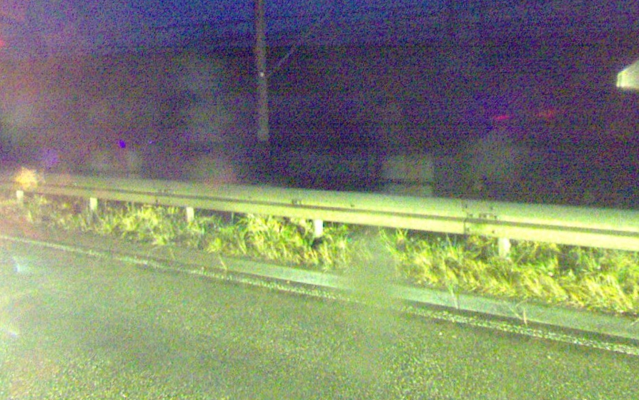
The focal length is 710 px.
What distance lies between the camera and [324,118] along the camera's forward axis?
3076 centimetres

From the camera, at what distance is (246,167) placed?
34096mm

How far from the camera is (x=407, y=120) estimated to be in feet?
75.9

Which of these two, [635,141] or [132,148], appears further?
[132,148]

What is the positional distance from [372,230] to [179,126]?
1187 inches

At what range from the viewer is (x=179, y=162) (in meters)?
37.6

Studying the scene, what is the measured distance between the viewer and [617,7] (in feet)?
75.2

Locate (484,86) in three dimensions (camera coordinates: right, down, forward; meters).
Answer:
(4.40, -3.00, 19.49)

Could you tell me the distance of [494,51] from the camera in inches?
683

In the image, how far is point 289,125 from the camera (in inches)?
1263

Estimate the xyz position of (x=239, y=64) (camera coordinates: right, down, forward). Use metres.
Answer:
(-2.56, -4.16, 22.29)

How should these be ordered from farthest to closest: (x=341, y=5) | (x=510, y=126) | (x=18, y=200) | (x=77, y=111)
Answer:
1. (x=77, y=111)
2. (x=510, y=126)
3. (x=341, y=5)
4. (x=18, y=200)

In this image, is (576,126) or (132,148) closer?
(576,126)

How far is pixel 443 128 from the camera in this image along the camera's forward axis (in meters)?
27.3

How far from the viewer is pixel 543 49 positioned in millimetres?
16659

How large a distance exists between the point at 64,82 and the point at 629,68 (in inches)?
874

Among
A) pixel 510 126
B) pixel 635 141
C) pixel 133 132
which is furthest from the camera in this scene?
pixel 133 132

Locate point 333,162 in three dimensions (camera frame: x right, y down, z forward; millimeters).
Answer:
(543, -1569, 30777)

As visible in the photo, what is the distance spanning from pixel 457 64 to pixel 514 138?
27.8 feet

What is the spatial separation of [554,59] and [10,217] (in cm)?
1228

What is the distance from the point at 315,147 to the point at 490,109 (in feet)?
27.2

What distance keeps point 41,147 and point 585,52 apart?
38786 millimetres

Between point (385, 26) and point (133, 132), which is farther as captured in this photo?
point (133, 132)
